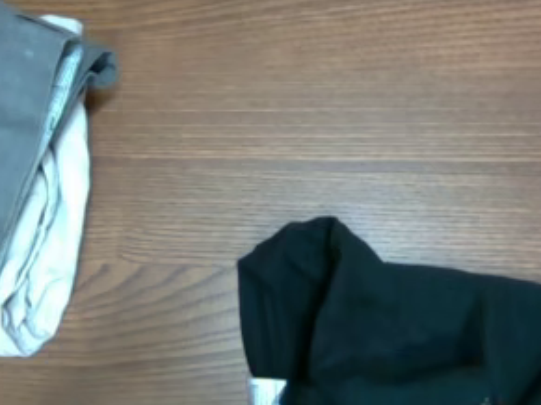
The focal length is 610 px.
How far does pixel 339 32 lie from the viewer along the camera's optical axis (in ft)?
1.769

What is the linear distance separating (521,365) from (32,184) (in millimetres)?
374

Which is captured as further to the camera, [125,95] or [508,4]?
[508,4]

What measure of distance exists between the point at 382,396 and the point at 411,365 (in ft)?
0.140

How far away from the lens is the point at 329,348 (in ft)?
1.407

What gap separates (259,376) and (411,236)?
0.163m

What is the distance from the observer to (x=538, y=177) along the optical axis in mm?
517

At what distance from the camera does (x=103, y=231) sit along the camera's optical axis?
0.479 meters

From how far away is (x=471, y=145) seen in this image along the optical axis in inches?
20.46

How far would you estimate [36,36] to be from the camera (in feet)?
1.263

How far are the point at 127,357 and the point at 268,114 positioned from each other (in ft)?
0.755

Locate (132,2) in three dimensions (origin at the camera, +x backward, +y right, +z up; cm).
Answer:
(-53.4, -12.5, 18.0)

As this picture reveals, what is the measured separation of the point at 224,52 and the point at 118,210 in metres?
0.166

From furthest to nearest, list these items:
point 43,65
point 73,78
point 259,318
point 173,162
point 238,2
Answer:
1. point 238,2
2. point 173,162
3. point 259,318
4. point 73,78
5. point 43,65

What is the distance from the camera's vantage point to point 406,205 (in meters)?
0.503

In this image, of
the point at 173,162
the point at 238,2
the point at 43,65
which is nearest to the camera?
the point at 43,65

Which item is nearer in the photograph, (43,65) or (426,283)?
(43,65)

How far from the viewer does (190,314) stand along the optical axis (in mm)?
467

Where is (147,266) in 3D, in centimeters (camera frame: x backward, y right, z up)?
(-47.4, -9.9, -5.1)

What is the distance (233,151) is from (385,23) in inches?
6.96

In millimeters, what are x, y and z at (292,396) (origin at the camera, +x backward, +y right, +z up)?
(-431, 14, -137)

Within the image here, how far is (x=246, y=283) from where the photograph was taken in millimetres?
474
